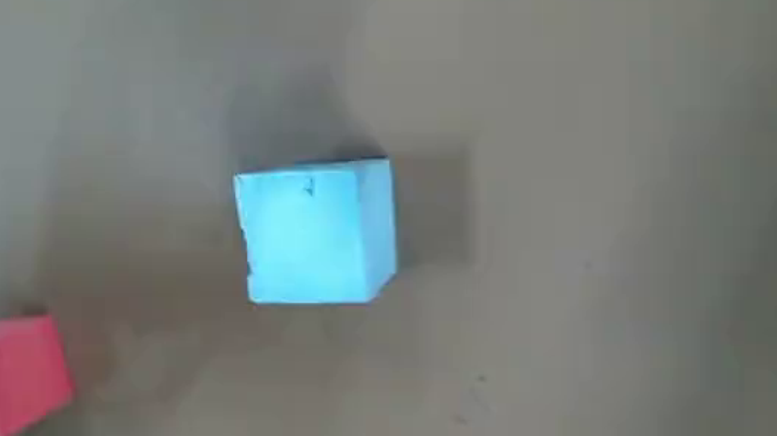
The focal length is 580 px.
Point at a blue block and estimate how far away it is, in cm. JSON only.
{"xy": [317, 223], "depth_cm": 25.6}
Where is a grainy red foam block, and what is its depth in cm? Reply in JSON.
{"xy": [2, 371], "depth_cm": 35.0}
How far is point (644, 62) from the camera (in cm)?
25.6
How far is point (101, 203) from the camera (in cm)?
36.0
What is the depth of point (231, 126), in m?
0.322
